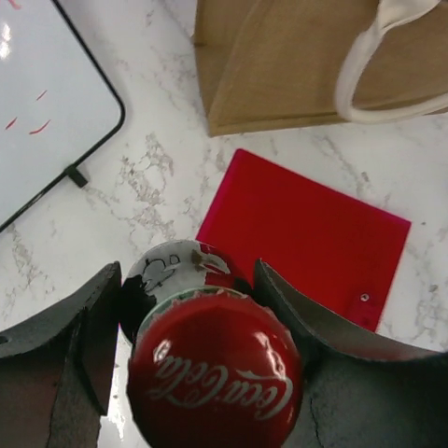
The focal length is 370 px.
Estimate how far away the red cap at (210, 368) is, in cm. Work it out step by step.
True span ~ 3.8 cm
Edges: (128, 369), (300, 367)
Apparent span = sqrt((300 - 128)**2 + (369 - 367)**2) = 172 px
Distance = focal length * true span / apparent span = 370 * 3.8 / 172 = 8.2 cm
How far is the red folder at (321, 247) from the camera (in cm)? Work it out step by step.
True span ~ 23.8 cm
Edges: (213, 201), (392, 278)
Apparent span = sqrt((392 - 213)**2 + (278 - 201)**2) = 195 px
Distance = focal length * true span / apparent span = 370 * 23.8 / 195 = 45.2 cm
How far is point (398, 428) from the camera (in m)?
0.05
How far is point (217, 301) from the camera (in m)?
0.08
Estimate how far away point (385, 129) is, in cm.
48.7
